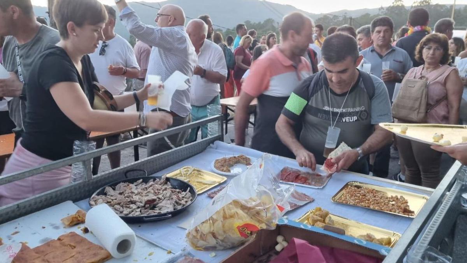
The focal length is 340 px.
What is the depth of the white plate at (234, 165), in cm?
224.1
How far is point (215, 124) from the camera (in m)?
2.791
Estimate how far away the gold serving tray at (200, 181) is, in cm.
213.1
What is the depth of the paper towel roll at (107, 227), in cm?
133.5
